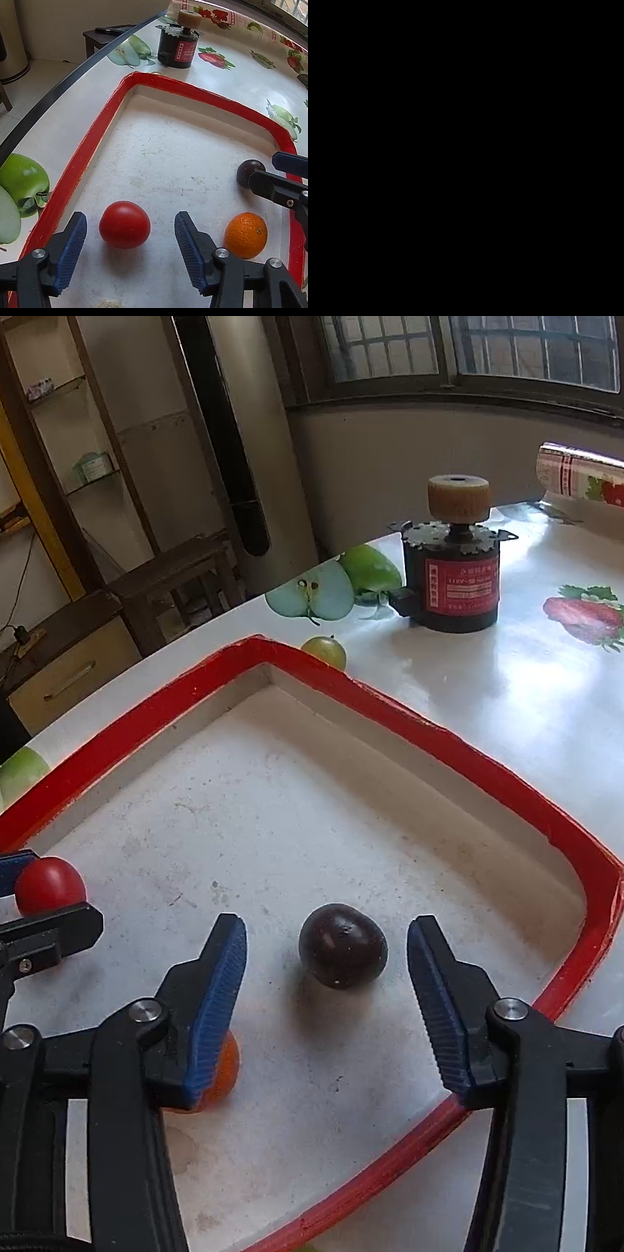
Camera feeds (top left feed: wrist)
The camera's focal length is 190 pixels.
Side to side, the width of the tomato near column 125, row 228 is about 33 mm.
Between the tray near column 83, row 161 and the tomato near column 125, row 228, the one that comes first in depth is the tomato.
